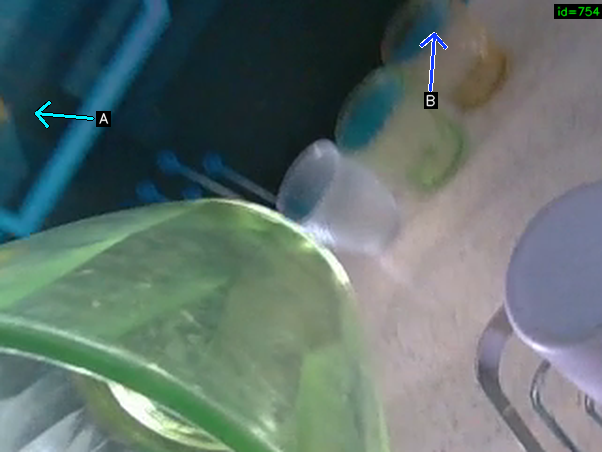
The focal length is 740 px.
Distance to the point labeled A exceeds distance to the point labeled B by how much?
136 millimetres.

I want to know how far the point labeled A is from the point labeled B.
356 millimetres.

